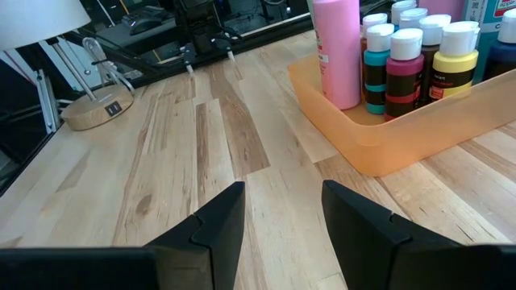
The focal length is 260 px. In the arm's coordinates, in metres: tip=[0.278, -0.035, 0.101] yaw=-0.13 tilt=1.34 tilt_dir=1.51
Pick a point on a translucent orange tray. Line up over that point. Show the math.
Translucent orange tray: pixel (387, 138)
Where the gripper would land: below the image
Gap right in the image ≈ 0.077 m
Gap up in the image ≈ 0.100 m
Image right, in the arm's axes = (cos(yaw), sin(yaw)) = (cos(-0.13), sin(-0.13)) = (0.992, -0.130)
Image up, in the arm's axes = (-sin(yaw), cos(yaw)) = (0.130, 0.992)
Move = gap right × image right + gap up × image up = 0.077 × (0.992, -0.130) + 0.100 × (0.130, 0.992) = (0.089, 0.089) m
Goal = tip + move = (0.278, -0.035) + (0.089, 0.089) = (0.367, 0.054) m
Length of the move = √(0.089² + 0.089²) = 0.126 m
Lined up already (within 0.02 m)? 0.126 ≥ 0.02, so no
